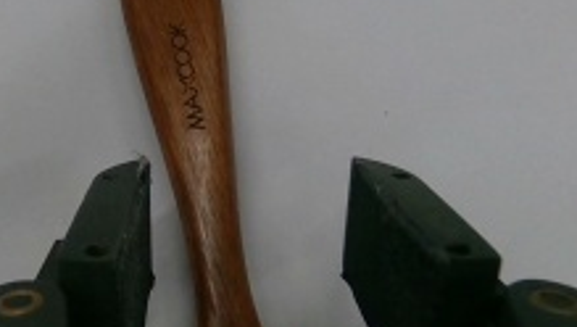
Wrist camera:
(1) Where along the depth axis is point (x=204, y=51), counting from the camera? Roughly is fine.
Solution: 13 cm.
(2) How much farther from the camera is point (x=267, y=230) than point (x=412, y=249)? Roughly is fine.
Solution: 5 cm.
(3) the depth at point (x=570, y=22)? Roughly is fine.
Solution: 16 cm.
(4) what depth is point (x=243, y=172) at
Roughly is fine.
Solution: 13 cm.
